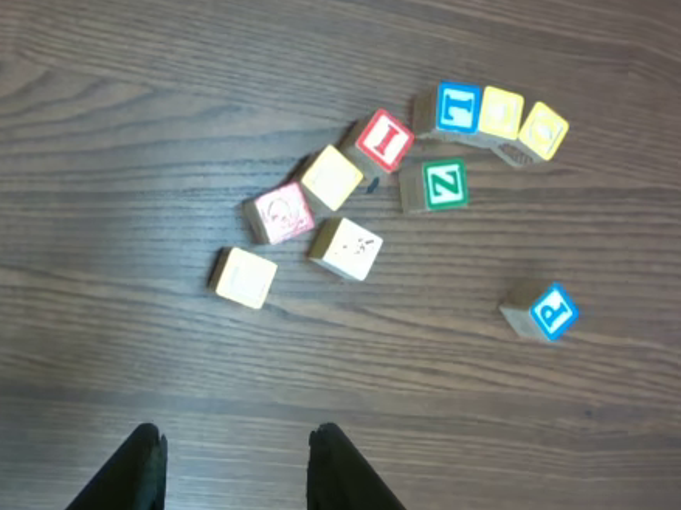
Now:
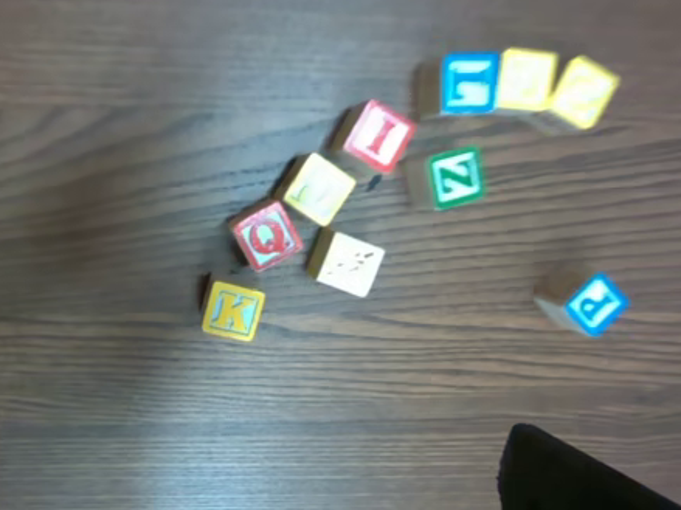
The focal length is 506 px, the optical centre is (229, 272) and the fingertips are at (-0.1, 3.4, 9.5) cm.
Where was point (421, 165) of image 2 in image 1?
[415, 170]
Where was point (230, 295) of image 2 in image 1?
[246, 262]
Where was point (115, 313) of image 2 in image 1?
[129, 276]
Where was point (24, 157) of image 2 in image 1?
[65, 118]
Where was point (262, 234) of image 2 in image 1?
[280, 210]
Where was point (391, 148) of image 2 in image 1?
[393, 151]
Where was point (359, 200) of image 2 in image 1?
[359, 201]
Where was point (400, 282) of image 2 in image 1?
[389, 280]
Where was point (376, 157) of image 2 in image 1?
[381, 156]
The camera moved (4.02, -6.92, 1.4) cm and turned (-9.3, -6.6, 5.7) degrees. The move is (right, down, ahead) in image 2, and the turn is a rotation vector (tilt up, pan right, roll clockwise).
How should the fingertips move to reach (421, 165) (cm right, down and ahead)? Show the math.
In image 1: (415, 170)
Lens distortion: small
With the camera's turn undone = (415, 170) rotated by (9.3, 6.6, -5.7) degrees = (480, 50)
Shift in y = 50 - 165 = -115 px
Pixels from centre = 50 - 272 = -222 px
Depth = (focal length * move down - pixels from centre * move ahead) / shift = (506 * (-6.92) - (-222) * 1.4) / (-115) = (-3501.52 - (-310.8)) / (-115) = -3190.72 / (-115) = 27.7 cm
Right of the camera = (x - centre x) * depth / focal length = (421 - 229) * 27.7 / 506 = 10.5 cm
Down from the camera = (y - centre y) * depth / focal length = (165 - 272) * 27.7 / 506 = -5.9 cm
From the fingertips = (right, down, depth) - fingertips = (10.5, -5.9, 27.7) - (-0.1, 3.4, 9.5) = (10.6, -9.3, 18.2) cm
Between the fingers? no
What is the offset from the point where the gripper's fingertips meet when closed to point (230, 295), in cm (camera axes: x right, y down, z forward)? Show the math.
In image 1: (246, 262)
Lens distortion: small
With the camera's turn undone = (246, 262) rotated by (9.3, 6.6, -5.7) degrees = (300, 174)
Shift in y = 174 - 295 = -121 px
Pixels from centre = 174 - 272 = -98 px
Depth = (focal length * move down - pixels from centre * move ahead) / shift = (506 * (-6.92) - (-98) * 1.4) / (-121) = (-3501.52 - (-137.2)) / (-121) = -3364.32 / (-121) = 27.8 cm
Right of the camera = (x - centre x) * depth / focal length = (230 - 229) * 27.8 / 506 = 0.1 cm
Down from the camera = (y - centre y) * depth / focal length = (295 - 272) * 27.8 / 506 = 1.3 cm
From the fingertips = (right, down, depth) - fingertips = (0.1, 1.3, 27.8) - (-0.1, 3.4, 9.5) = (0.2, -2.1, 18.3) cm
Between the fingers? no
